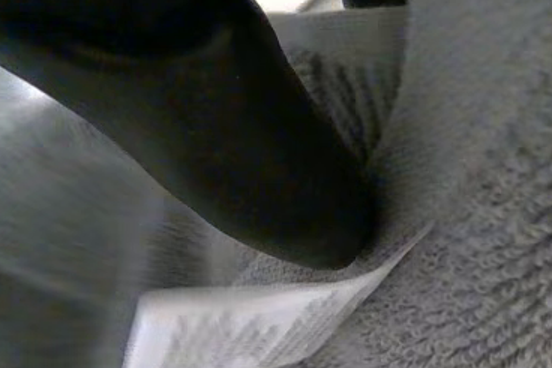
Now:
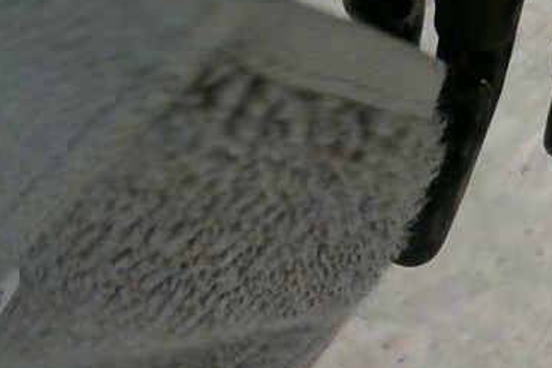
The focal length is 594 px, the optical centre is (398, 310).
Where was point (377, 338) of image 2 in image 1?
out of view
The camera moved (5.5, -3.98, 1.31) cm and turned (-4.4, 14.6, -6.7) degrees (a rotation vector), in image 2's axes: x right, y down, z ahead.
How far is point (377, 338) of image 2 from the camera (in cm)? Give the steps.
Match in image 1: out of view, so can't triangulate
Depth ≈ 58.6 cm
